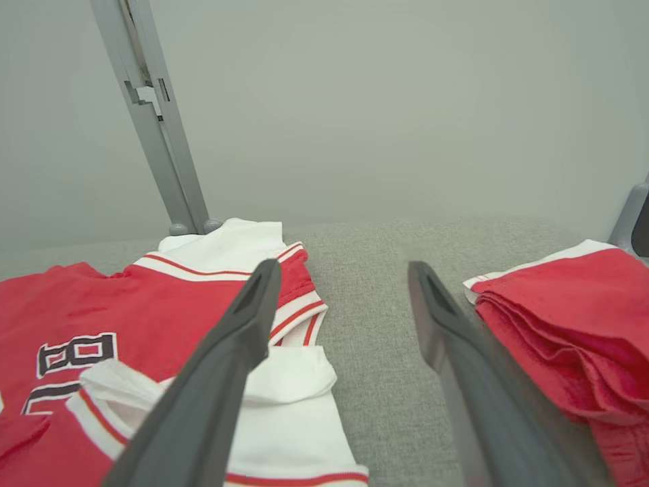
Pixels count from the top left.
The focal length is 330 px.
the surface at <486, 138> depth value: 25 in
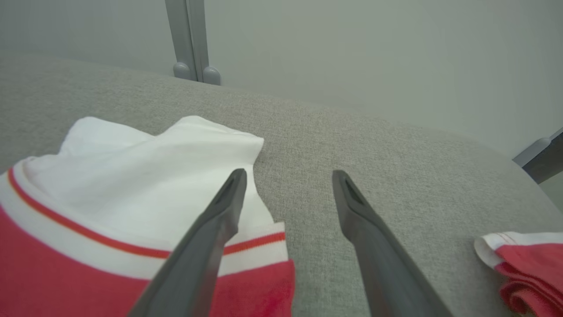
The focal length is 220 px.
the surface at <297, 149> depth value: 8 in
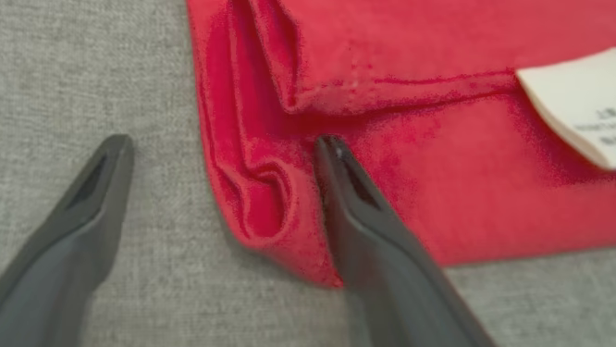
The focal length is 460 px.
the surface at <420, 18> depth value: 4 in
